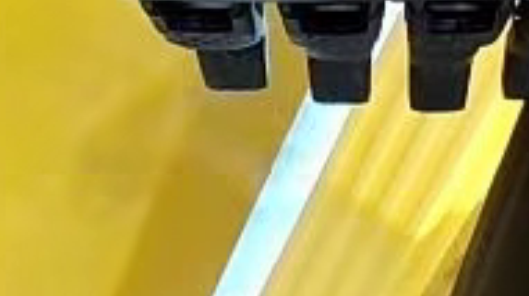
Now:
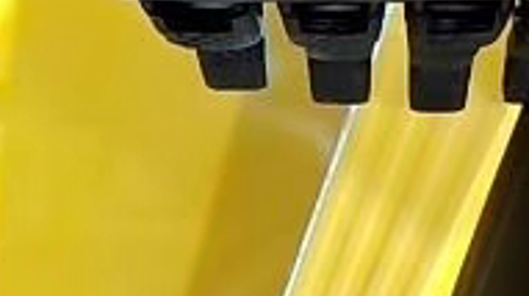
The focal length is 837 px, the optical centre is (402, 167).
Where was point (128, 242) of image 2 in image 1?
[55, 257]
